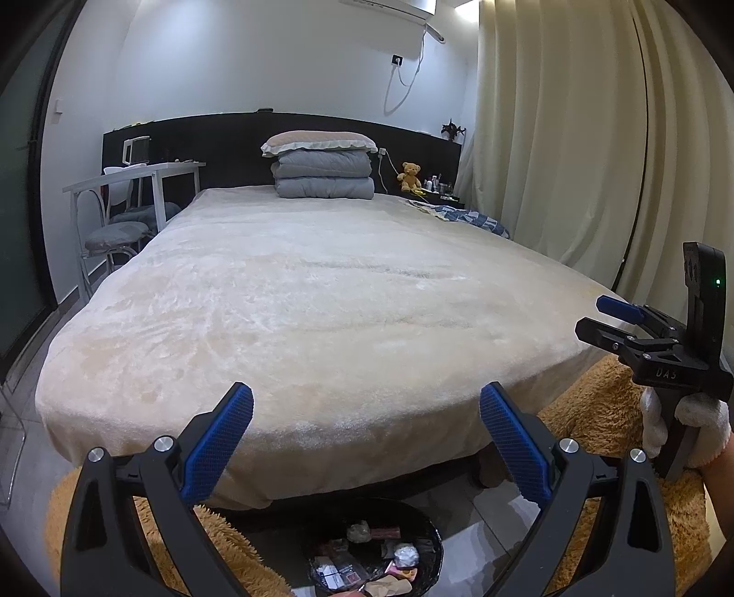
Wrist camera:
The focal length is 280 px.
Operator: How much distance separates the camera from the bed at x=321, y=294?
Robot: 45.4 cm
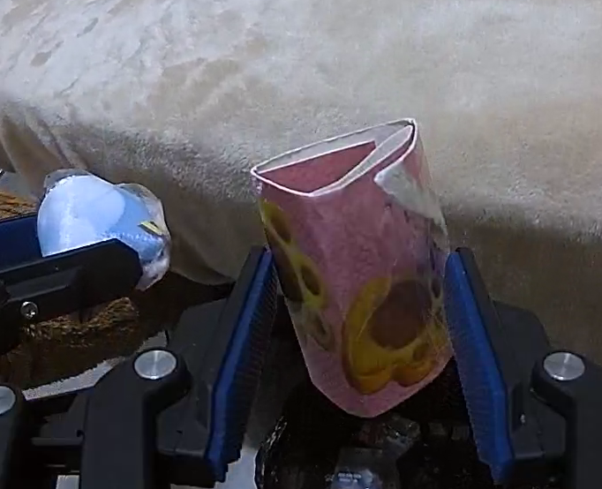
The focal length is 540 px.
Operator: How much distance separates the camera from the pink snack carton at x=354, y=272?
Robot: 10.3 cm
